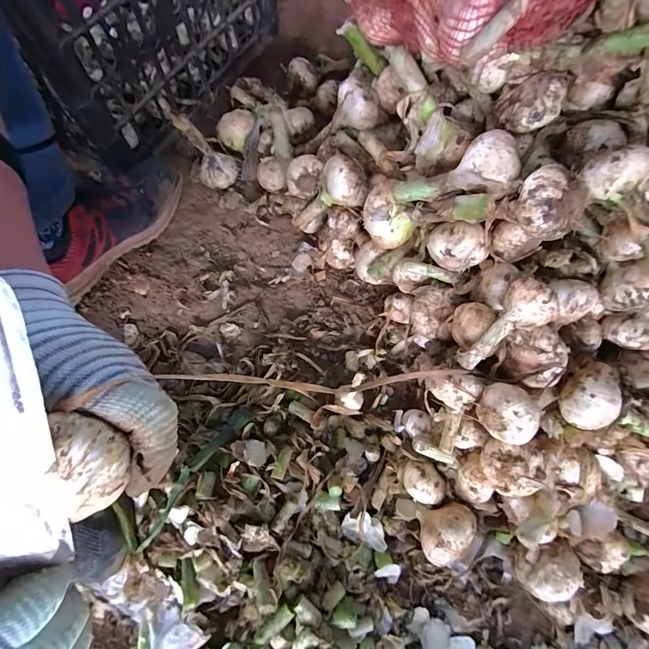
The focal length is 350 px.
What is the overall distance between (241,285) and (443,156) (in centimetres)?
29.5

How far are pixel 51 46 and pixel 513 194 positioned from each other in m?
0.502

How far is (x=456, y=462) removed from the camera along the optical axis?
0.368 meters

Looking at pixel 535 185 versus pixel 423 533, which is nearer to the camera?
pixel 535 185

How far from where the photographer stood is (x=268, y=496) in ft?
1.172

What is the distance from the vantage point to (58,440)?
150 millimetres

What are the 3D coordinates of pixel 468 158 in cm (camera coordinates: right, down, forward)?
(13.2, -15.3, 32.4)

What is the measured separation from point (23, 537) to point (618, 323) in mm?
483

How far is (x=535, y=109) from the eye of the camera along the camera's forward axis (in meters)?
0.315

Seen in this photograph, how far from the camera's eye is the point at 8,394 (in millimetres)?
134

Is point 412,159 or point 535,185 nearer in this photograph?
point 535,185

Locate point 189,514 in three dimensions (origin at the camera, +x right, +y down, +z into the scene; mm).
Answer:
(-135, 190, 352)

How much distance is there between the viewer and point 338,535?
1.223ft

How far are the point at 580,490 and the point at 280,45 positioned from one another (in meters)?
0.831

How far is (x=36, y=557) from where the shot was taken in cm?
16.0

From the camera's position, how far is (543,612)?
0.351 metres

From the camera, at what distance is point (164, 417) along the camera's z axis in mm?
173

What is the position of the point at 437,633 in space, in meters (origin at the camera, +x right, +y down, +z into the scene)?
(0.112, 0.308, 0.352)

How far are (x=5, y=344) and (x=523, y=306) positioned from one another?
33.9cm

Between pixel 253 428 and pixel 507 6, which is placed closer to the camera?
pixel 507 6

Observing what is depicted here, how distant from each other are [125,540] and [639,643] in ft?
1.669

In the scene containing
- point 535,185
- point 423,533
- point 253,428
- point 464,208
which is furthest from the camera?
point 253,428

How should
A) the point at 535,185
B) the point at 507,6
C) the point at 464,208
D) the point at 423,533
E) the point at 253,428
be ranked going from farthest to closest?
the point at 253,428
the point at 423,533
the point at 464,208
the point at 535,185
the point at 507,6
